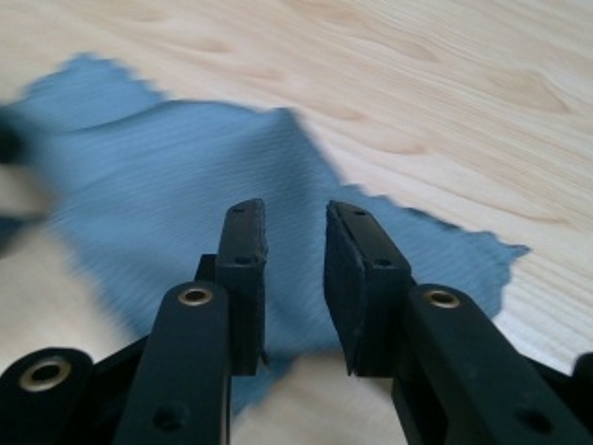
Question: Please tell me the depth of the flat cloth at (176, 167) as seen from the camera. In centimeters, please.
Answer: Around 17.9 centimeters.

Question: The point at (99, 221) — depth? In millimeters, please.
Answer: Estimated at 168 millimeters.

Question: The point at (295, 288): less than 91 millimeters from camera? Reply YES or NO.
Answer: NO.

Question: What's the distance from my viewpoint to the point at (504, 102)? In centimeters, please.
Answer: Somewhere near 20.7 centimeters.

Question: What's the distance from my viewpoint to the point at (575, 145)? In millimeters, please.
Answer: That's 196 millimeters.

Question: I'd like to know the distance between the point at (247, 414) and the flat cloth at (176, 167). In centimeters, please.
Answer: Roughly 10.7 centimeters in a straight line.

